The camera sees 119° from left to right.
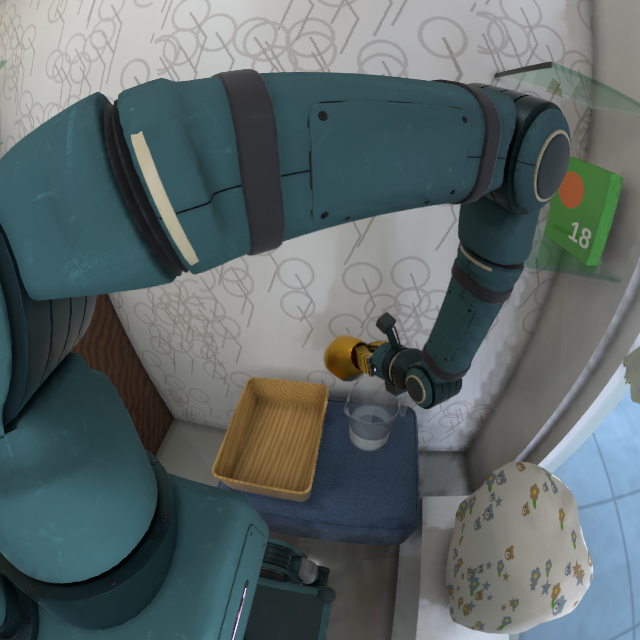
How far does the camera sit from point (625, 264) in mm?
321

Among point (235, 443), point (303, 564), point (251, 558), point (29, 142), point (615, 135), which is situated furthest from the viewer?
point (235, 443)

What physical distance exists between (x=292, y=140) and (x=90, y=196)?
0.244 feet

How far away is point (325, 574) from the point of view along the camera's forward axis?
0.544 meters

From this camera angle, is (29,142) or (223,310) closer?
(29,142)

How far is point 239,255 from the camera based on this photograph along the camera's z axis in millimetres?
133

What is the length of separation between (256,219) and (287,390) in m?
0.728

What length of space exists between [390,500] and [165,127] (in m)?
0.733

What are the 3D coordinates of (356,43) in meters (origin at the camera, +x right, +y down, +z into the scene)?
(0.061, -0.461, 0.365)

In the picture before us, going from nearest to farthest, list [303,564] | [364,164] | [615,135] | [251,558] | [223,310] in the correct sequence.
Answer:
1. [364,164]
2. [251,558]
3. [615,135]
4. [303,564]
5. [223,310]

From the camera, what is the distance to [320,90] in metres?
0.099

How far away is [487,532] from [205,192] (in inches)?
20.90

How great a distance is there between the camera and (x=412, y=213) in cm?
54.5

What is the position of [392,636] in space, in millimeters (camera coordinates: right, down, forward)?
(205, 896, 522)

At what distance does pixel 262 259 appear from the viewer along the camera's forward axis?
0.660m

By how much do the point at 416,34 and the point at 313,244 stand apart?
46.0 cm

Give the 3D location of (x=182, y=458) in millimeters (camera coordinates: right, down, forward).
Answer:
(-542, 546, 1048)

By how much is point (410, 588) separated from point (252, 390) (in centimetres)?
67.7

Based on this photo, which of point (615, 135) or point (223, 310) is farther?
point (223, 310)

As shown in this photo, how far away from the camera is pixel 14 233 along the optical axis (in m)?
0.068

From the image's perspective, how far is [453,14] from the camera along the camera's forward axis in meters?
0.295

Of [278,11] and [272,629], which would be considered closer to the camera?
[272,629]

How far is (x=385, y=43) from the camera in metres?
0.357
